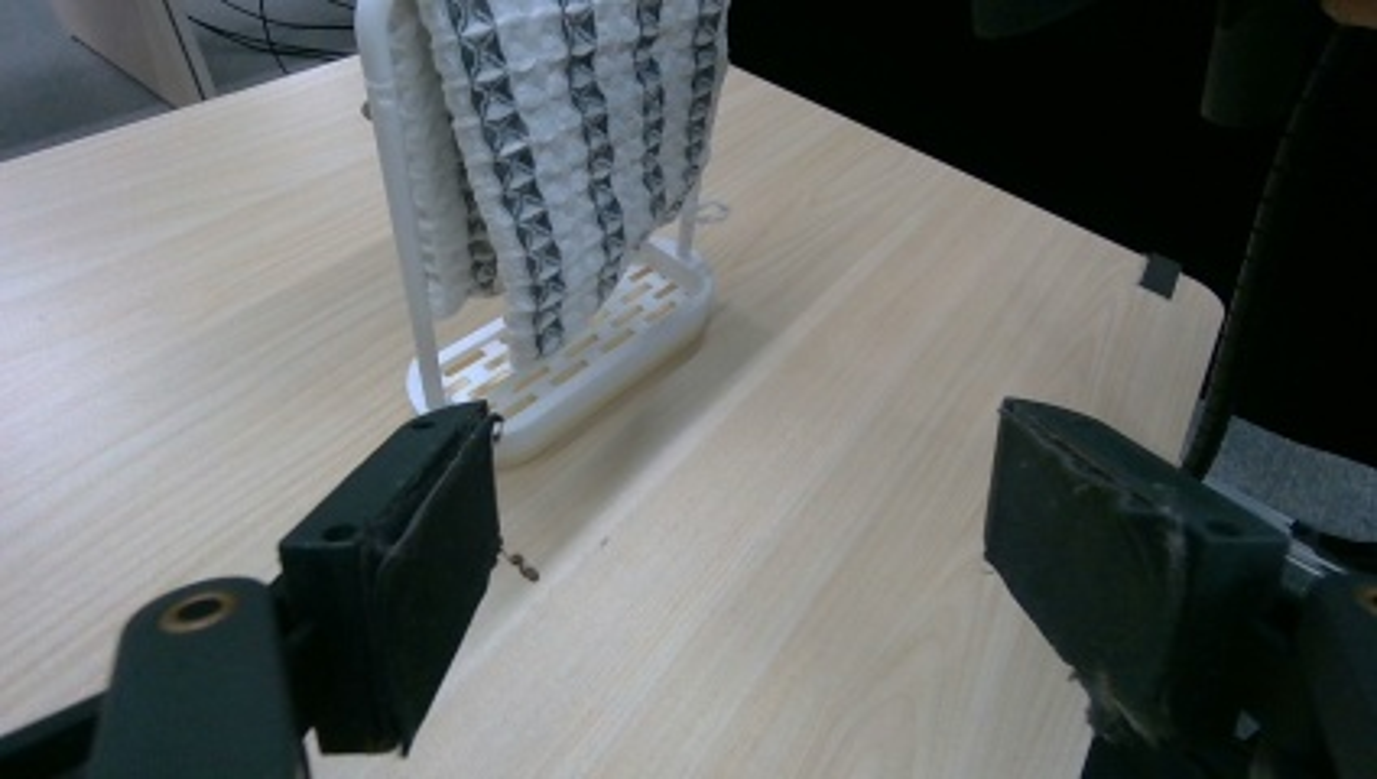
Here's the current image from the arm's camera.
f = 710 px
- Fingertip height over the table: 17 cm
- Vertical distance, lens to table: 26 cm
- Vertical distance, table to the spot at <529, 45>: 17 cm
